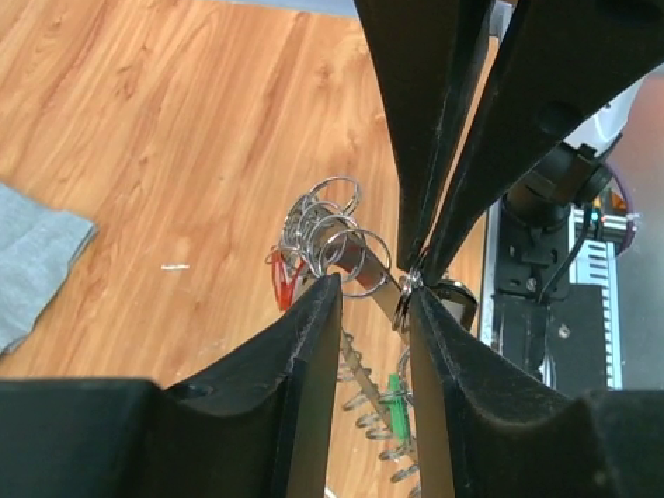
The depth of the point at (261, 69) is 0.656 m.
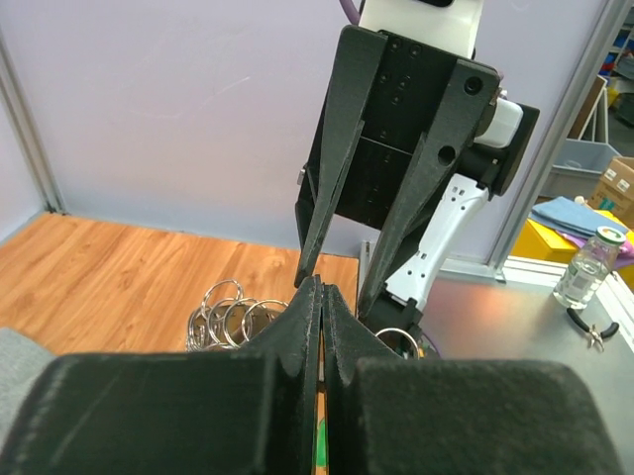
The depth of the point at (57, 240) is 0.786 m.
